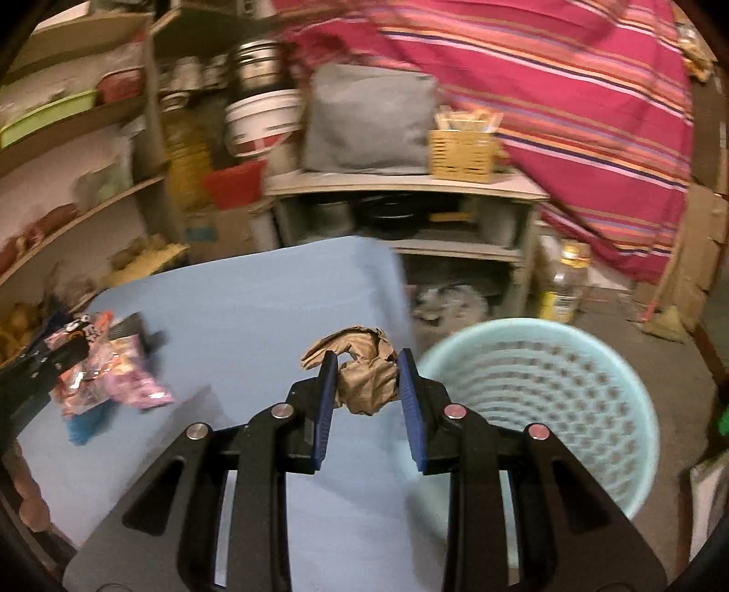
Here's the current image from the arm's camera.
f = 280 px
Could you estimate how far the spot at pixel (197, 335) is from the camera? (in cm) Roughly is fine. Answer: Roughly 34 centimeters.
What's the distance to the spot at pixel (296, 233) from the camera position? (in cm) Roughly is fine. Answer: Roughly 91 centimeters.
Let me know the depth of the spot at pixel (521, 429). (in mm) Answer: Roughly 329 millimeters.
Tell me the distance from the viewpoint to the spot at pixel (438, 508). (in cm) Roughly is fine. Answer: Roughly 13 centimeters.
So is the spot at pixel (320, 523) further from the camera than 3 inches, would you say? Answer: Yes.
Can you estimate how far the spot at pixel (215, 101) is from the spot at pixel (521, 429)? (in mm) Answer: Roughly 1454 millimeters.
